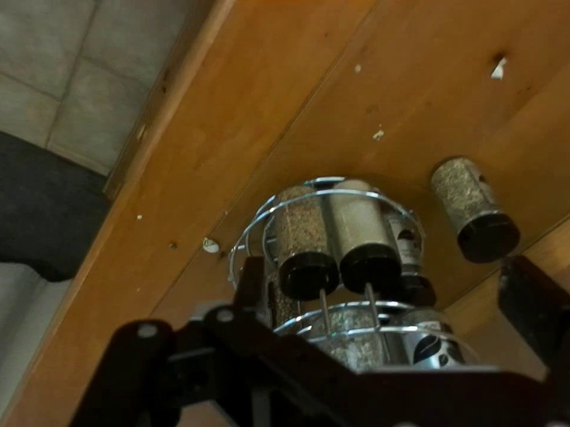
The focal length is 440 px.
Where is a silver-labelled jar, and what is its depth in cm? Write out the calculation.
Pixel: (487, 230)
Edges: (451, 223), (494, 196)
Apparent size = sqrt((494 - 451)^2 + (223 - 196)^2) = 51 px
Actual size ≈ 3.9 cm
Distance = focal length * actual size / apparent size = 440 * 3.9 / 51 = 33.6 cm
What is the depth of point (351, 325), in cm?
25.2
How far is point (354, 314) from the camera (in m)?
0.261
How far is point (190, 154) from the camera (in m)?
0.352
